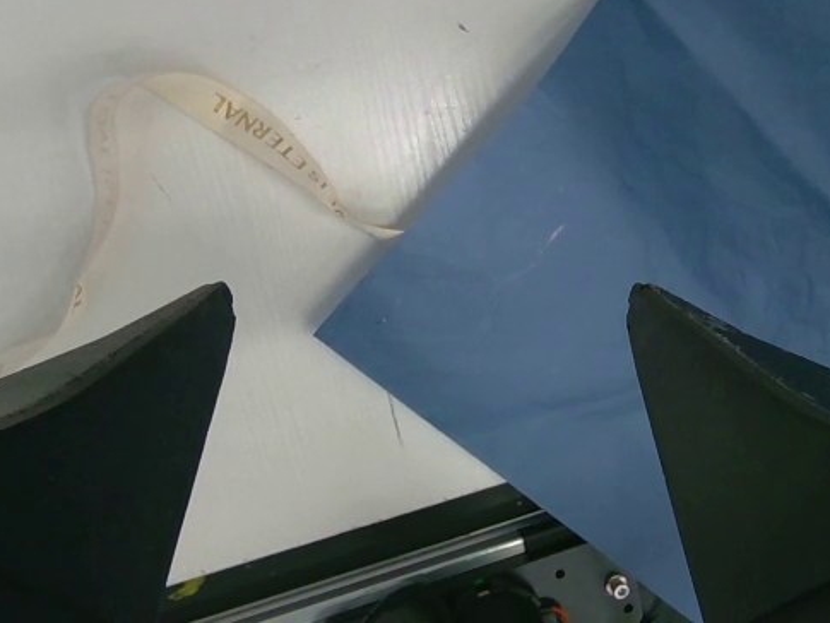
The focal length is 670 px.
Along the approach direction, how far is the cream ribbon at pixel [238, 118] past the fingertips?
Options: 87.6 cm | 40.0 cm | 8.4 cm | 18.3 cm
18.3 cm

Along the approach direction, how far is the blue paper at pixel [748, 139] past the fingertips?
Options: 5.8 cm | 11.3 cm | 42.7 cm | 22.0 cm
22.0 cm

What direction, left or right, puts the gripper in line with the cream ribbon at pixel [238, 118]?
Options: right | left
left

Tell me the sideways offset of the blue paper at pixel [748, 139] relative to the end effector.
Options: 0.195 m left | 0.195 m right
0.195 m right

